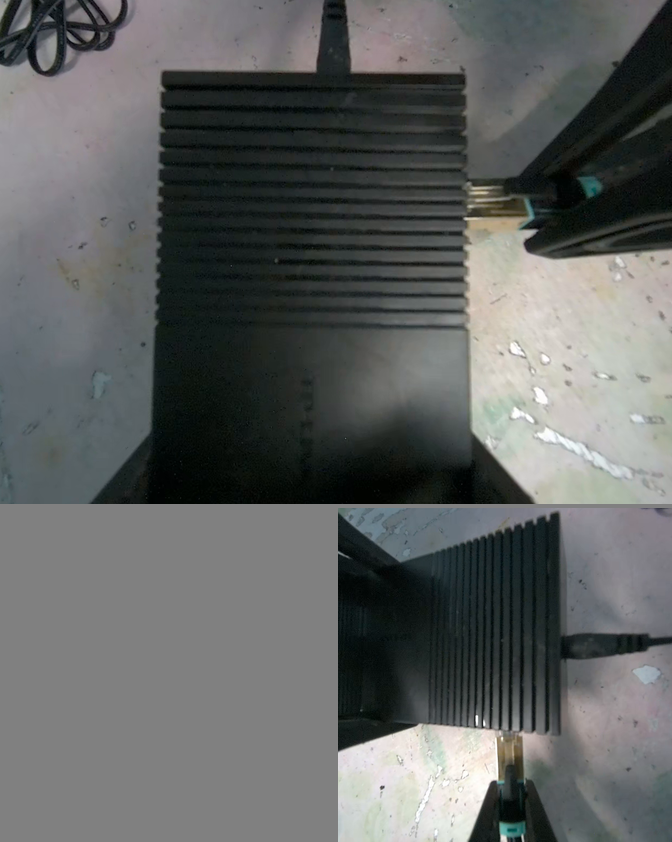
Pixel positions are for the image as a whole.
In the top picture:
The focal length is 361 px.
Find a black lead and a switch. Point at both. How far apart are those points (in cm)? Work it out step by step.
Black lead: at (332, 31), depth ≈ 8.9 cm
Switch: at (310, 204), depth ≈ 7.6 cm
Gap across the image ≈ 4.1 cm
Depth gap = 8.9 - 7.6 = 1.3 cm
Distance = √(gap across the image² + depth gap²) = √(4.1² + 1.3²) = 4.3 cm
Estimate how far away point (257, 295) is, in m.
0.075
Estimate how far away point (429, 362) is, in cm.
7.4
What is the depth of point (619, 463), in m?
0.121
